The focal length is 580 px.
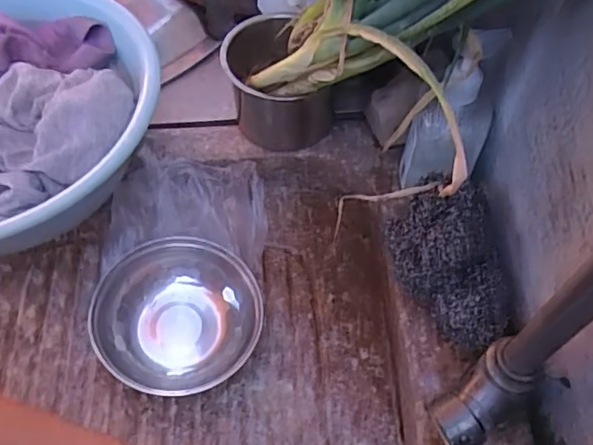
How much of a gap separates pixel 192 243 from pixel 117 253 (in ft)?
0.216

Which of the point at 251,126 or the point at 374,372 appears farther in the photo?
the point at 251,126

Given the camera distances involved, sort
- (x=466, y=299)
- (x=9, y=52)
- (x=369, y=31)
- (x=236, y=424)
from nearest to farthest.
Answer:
(x=369, y=31), (x=466, y=299), (x=236, y=424), (x=9, y=52)

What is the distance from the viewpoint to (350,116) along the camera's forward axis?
612 millimetres

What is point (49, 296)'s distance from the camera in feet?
1.719

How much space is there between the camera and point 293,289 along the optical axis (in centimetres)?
55.8

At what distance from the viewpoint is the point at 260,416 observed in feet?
1.605

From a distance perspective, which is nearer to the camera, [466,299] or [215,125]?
[466,299]

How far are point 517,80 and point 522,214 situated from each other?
0.334 feet

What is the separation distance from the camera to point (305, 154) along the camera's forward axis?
57.7 centimetres

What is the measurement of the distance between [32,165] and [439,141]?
1.071ft

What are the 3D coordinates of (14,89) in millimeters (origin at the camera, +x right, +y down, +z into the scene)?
(-238, -112, 498)

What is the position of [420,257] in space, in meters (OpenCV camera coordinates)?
(0.097, 0.027, 0.448)

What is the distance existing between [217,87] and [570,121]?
374mm

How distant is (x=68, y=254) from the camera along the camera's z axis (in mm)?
540

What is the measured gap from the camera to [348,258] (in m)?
0.586

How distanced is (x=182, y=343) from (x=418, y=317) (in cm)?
20.5

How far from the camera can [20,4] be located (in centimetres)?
56.9

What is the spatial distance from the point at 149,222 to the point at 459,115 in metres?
0.283

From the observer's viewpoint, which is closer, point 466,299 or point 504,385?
point 504,385

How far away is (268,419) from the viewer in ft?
1.597

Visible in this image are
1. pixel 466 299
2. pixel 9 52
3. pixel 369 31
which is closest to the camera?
pixel 369 31

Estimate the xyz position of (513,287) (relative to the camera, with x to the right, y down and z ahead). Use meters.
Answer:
(0.170, 0.051, 0.448)
